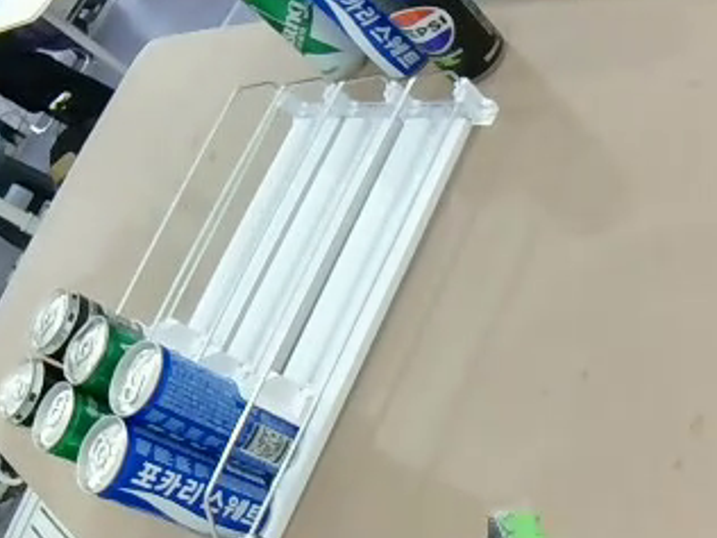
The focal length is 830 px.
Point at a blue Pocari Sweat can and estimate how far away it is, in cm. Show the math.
Pixel: (164, 391)
Edge pixels: (186, 443), (219, 375)
Apparent size = sqrt((219 - 186)**2 + (443 - 375)**2) = 76 px
True size ~ 5.0 cm
Depth = focal length * true size / apparent size = 830 * 5.0 / 76 = 54.6 cm
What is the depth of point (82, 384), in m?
0.556
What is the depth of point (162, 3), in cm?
378.8
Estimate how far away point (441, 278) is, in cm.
56.8
